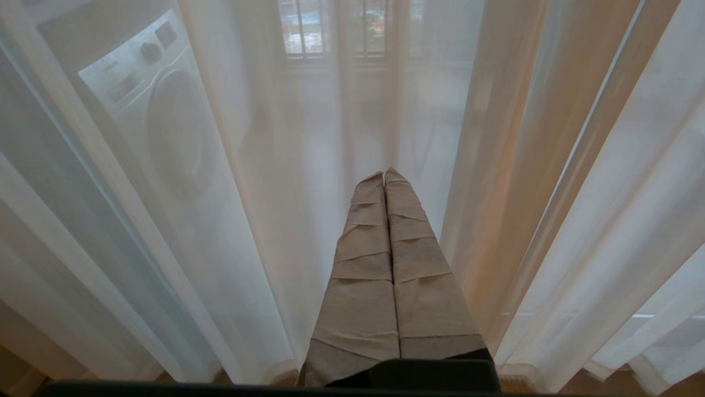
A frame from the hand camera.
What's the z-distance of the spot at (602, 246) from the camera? 631 millimeters
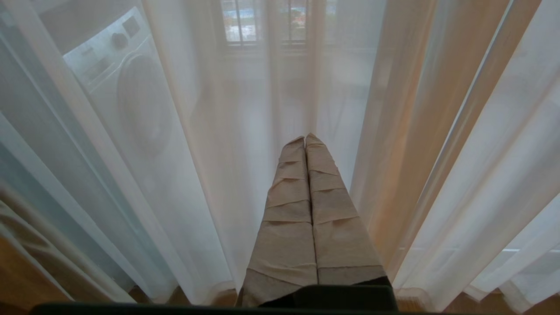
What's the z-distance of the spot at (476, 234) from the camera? 710 millimeters
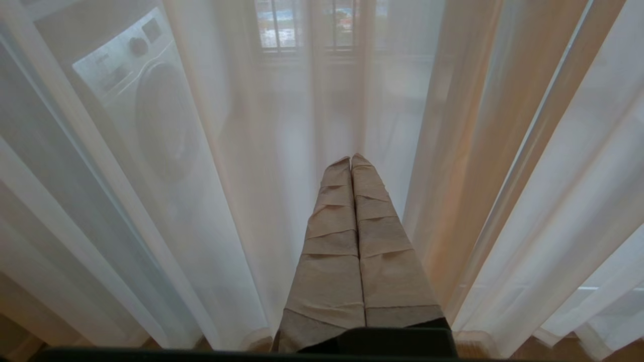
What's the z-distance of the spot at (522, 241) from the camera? 671 millimeters
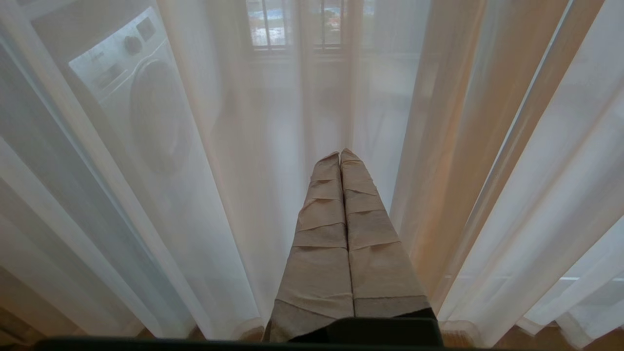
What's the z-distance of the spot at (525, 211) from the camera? 616 millimeters
